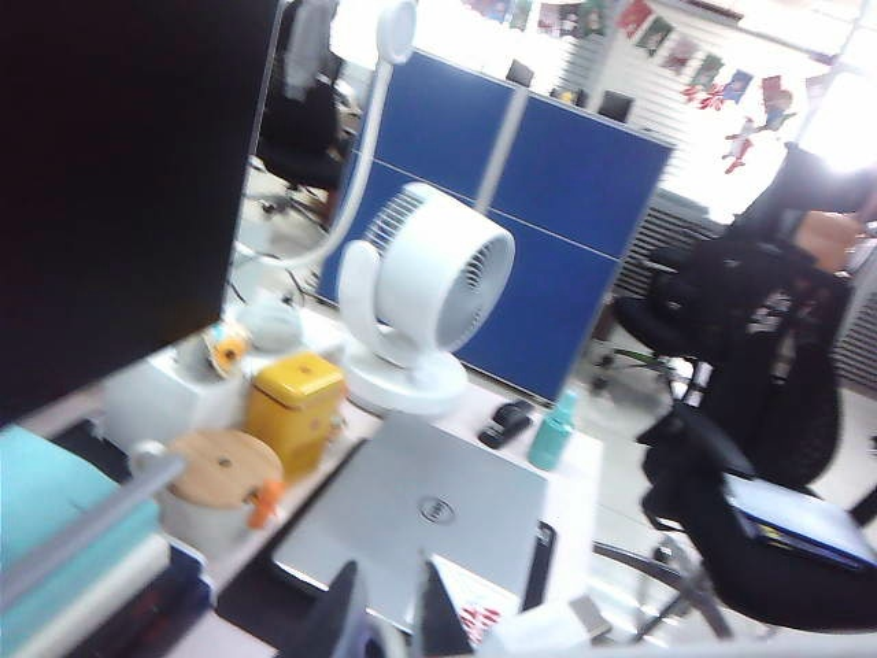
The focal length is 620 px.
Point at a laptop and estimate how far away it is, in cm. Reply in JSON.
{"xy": [421, 492], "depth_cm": 70.5}
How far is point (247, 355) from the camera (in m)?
0.648
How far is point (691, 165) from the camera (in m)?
4.707
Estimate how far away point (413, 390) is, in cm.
85.9
